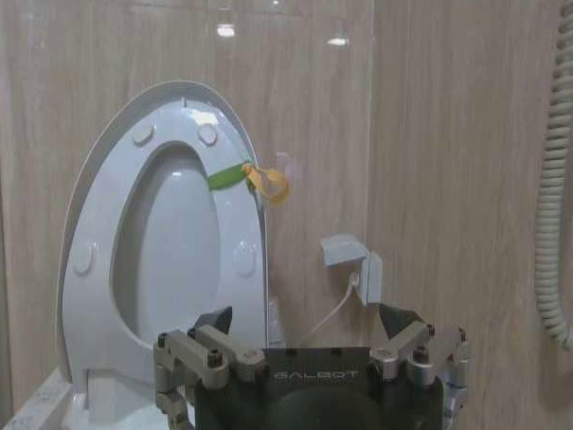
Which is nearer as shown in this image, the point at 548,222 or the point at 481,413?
the point at 548,222

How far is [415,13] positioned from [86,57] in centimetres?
89.9

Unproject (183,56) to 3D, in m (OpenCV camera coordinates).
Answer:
(-0.306, -0.354, 0.925)

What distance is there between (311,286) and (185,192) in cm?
49.4

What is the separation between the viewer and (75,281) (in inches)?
22.82

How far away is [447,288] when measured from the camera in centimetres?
52.2

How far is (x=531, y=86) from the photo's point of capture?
35.7cm

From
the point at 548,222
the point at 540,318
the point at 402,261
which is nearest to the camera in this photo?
the point at 548,222

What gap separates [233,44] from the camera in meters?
0.931

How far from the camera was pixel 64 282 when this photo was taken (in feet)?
1.886

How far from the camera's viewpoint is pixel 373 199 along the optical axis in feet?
3.045

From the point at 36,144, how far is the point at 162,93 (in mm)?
536

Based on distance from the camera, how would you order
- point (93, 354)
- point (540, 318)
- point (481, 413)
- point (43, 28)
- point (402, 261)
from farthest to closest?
point (43, 28) → point (402, 261) → point (93, 354) → point (481, 413) → point (540, 318)

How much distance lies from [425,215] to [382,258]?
259mm

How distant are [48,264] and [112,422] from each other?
526 mm

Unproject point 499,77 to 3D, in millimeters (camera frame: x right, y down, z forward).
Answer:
(291, -141, 410)

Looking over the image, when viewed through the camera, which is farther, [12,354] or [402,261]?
[12,354]

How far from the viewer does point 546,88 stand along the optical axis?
13.27 inches

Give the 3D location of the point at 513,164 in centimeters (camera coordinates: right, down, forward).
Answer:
(28.9, -4.8, 38.0)

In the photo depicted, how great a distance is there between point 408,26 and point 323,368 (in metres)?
0.722

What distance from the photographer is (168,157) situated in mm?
659

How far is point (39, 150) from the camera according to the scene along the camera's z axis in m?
0.930

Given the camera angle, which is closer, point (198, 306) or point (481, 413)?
point (481, 413)
